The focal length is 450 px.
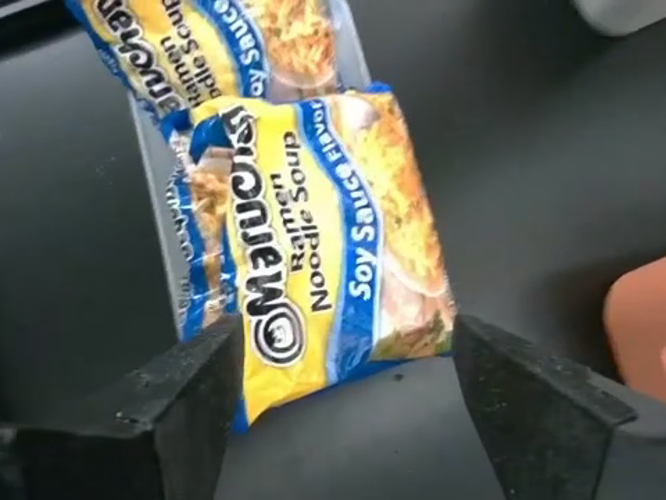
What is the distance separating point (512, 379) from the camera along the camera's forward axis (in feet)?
0.266

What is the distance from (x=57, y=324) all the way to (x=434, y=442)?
0.801 ft

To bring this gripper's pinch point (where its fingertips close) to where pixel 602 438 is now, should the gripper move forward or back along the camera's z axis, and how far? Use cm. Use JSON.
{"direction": "back", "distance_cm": 4.9}

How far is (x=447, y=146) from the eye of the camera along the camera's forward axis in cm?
30.7

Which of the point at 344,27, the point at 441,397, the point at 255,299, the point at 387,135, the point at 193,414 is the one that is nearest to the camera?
the point at 193,414

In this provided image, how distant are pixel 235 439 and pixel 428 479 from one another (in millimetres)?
118

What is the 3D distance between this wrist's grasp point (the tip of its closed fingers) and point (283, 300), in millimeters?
53

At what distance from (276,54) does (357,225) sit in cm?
10.7

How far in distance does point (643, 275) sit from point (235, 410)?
243 millimetres

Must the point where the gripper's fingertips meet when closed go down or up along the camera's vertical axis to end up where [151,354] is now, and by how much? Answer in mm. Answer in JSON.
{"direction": "down", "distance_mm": 45}

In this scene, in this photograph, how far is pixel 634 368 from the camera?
0.256 metres

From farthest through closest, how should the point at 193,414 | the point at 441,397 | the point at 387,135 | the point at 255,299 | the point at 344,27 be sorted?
1. the point at 441,397
2. the point at 344,27
3. the point at 387,135
4. the point at 255,299
5. the point at 193,414

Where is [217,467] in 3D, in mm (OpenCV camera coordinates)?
(-22, 42, 84)

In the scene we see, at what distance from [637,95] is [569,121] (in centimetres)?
5.4

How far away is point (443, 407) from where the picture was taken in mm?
277

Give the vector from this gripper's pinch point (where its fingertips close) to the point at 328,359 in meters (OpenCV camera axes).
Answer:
(-0.006, 0.019, 0.054)

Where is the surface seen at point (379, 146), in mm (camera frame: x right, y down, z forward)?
(20, -44, 196)

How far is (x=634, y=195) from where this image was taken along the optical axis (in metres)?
0.309

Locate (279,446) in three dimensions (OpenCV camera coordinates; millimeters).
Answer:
(-32, 118, 267)

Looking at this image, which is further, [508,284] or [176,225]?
[508,284]

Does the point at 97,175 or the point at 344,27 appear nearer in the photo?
the point at 344,27

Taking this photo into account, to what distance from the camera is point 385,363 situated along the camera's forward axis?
0.592 ft

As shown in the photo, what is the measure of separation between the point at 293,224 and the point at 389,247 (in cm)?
4.3

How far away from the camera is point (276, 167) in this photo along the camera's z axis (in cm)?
16.5

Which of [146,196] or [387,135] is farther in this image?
[146,196]

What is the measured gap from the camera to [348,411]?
27.3cm

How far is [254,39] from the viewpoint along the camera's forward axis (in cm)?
21.9
